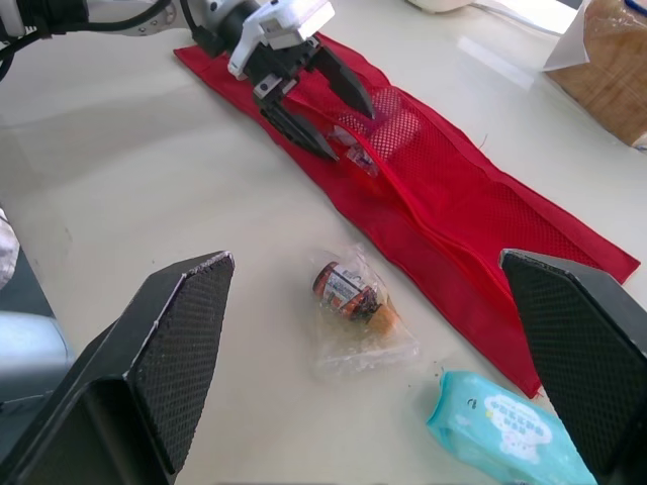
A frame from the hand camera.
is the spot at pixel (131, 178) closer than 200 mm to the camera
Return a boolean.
false

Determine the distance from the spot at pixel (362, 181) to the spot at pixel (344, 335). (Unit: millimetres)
148

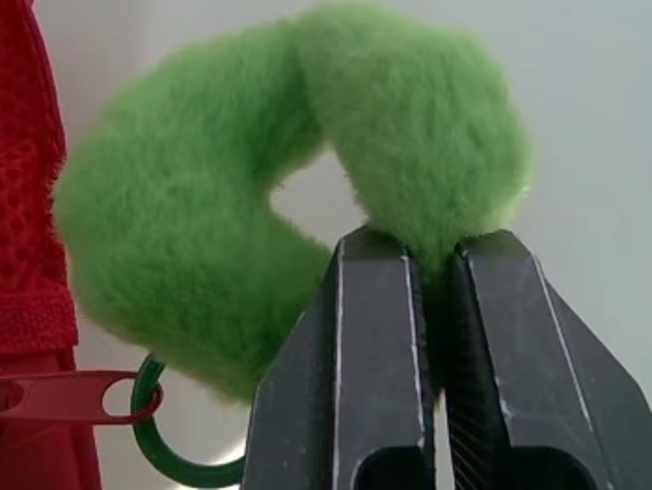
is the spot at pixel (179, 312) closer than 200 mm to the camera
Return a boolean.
true

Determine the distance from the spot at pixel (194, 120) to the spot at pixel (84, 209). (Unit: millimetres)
19

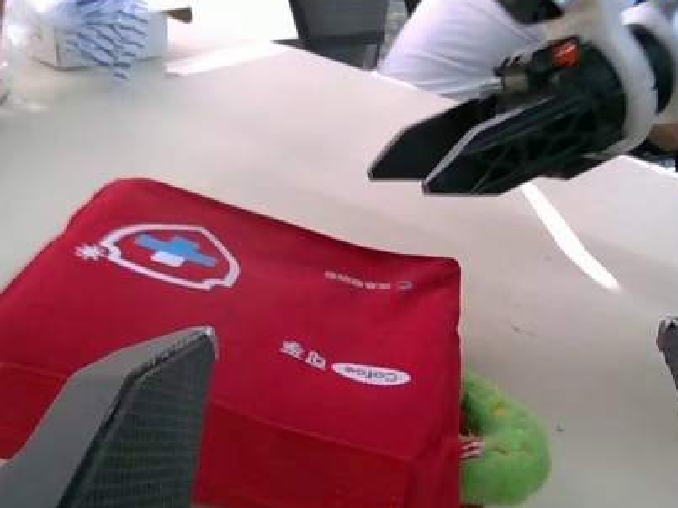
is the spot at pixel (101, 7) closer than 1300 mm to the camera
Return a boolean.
true

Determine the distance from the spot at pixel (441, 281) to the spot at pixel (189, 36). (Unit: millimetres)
600

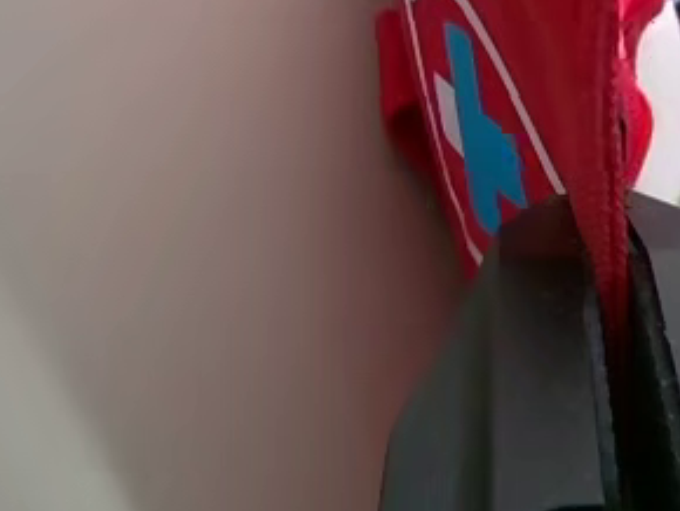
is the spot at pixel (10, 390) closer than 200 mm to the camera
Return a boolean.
true

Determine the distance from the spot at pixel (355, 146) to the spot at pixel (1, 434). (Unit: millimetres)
99

